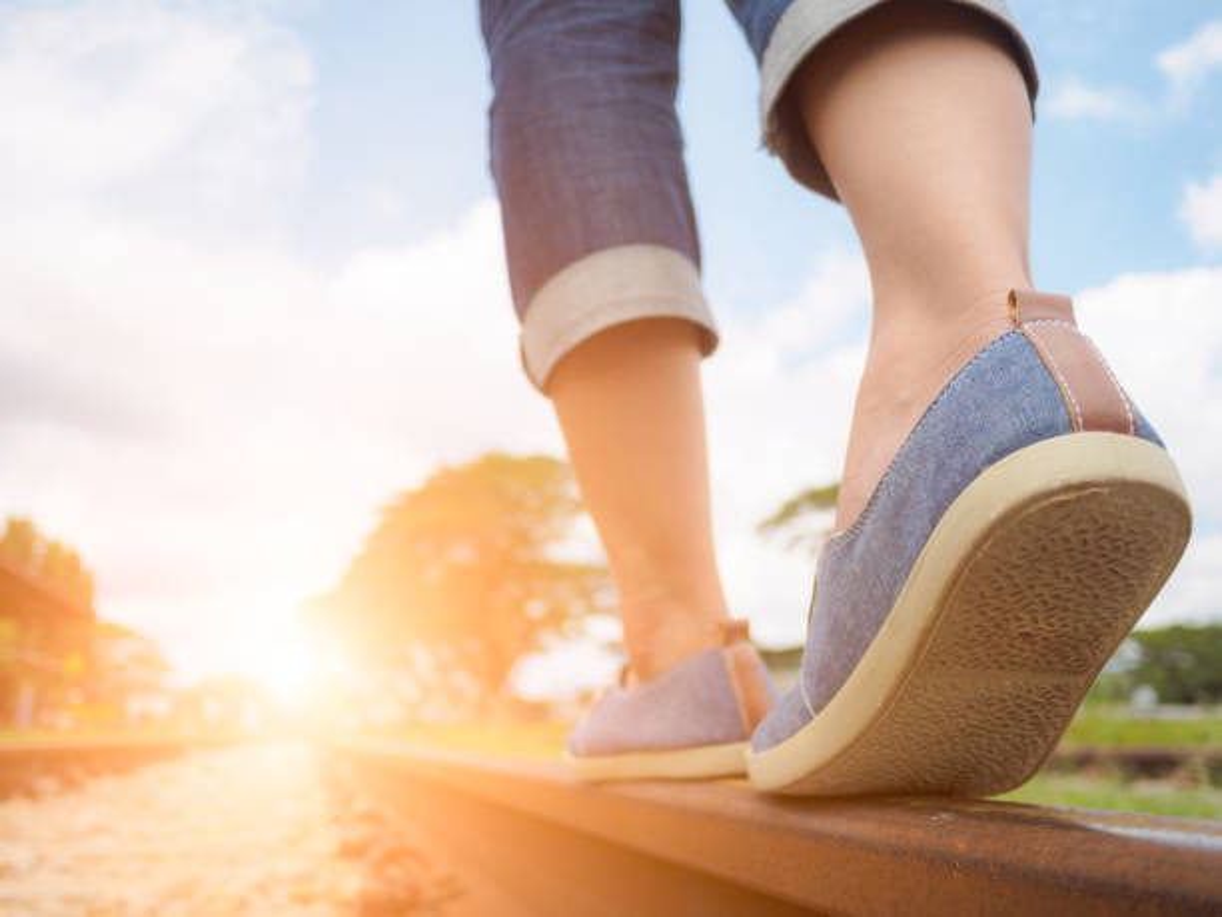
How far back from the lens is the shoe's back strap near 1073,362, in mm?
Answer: Roughly 372 mm.
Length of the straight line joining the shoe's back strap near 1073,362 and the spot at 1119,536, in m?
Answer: Around 0.060 m, point to point.
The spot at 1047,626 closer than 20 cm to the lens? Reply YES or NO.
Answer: NO
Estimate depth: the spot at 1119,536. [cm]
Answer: Close to 35.4 cm.
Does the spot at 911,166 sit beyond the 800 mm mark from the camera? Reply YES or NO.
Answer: NO
